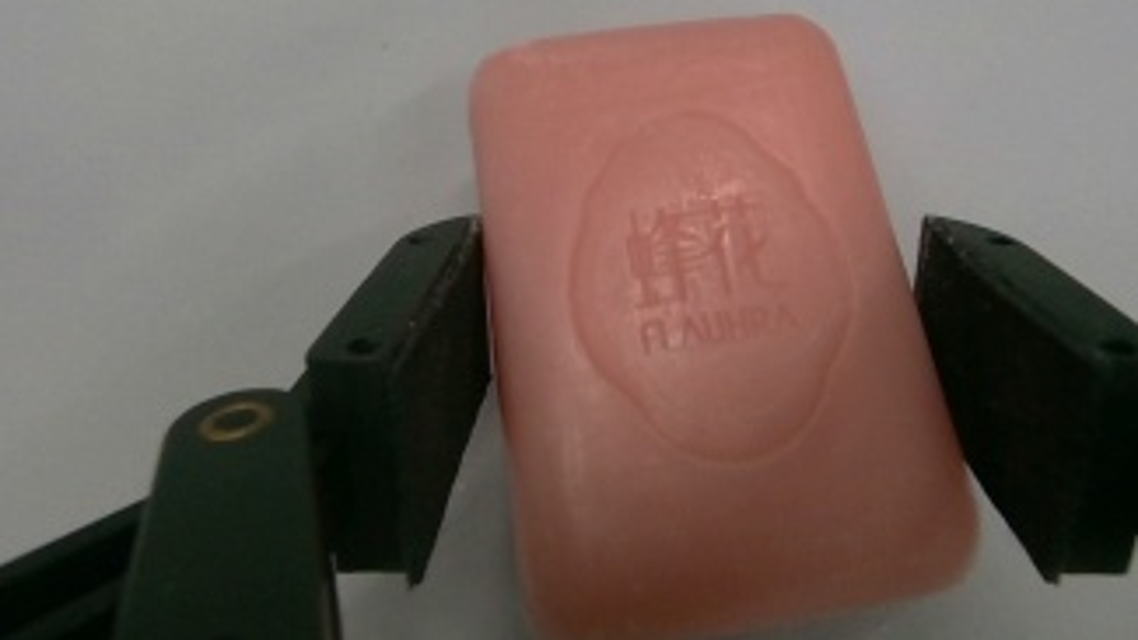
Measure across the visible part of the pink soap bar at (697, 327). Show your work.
Actual span ≈ 4.5 cm
Endpoints: (498, 355), (911, 299)
Apparent span = √((911 − 498)² + (355 − 299)²) = 417 px
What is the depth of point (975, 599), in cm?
10.5
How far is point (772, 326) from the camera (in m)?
0.08
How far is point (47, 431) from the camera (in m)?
0.11
